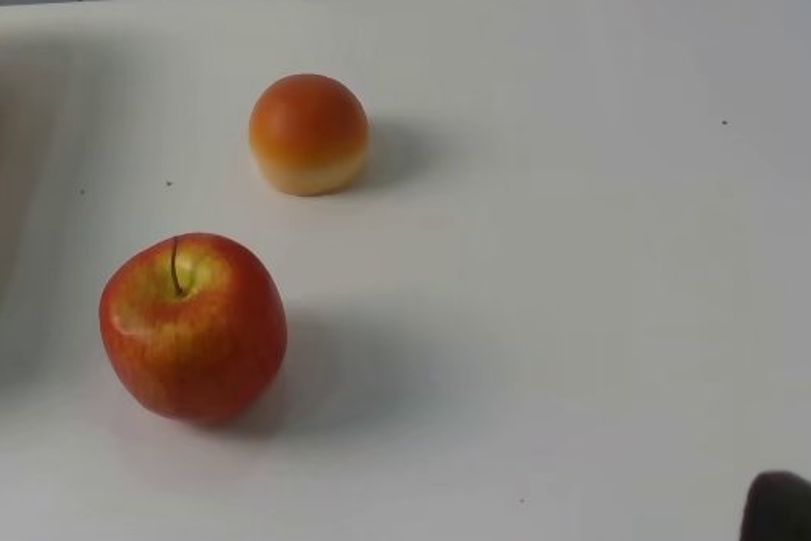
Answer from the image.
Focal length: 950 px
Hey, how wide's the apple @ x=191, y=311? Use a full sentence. The apple @ x=191, y=311 measures 7.5 centimeters across.
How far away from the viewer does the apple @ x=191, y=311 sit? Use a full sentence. The camera is separated from the apple @ x=191, y=311 by 39.0 centimeters.
